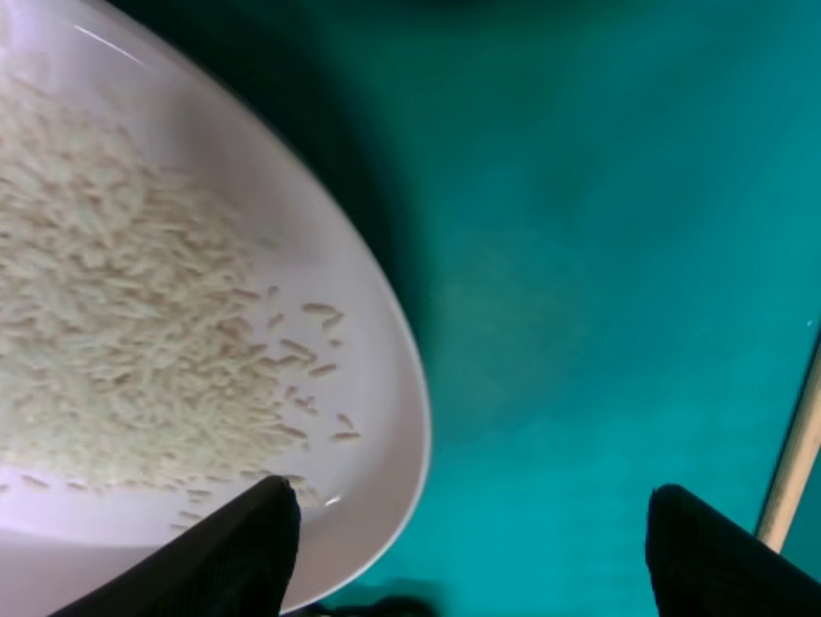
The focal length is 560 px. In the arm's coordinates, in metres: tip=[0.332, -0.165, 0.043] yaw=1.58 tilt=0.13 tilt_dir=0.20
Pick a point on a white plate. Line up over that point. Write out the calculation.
White plate: pixel (12, 564)
Where the gripper would land: (467, 341)
Gap right in the picture ~ -0.136 m
Gap up in the picture ~ -0.075 m
Picture right, in the arm's axes = (cos(yaw), sin(yaw)) = (cos(1.58), sin(1.58)) = (-0.009, 1.000)
Picture up, in the arm's axes = (-sin(yaw), cos(yaw)) = (-1.000, -0.009)
Move = gap right * picture right + gap up * picture up = -0.136 * (-0.009, 1.000) + (-0.075) * (-1.000, -0.009) = (0.076, -0.135) m
New position = tip + move = (0.332, -0.165) + (0.076, -0.135) = (0.408, -0.300) m
Length of the move = sqrt(0.076**2 + (-0.135)**2) = 0.155 m
Lined up before the move (within 0.02 m)? 0.155 >= 0.02, so no
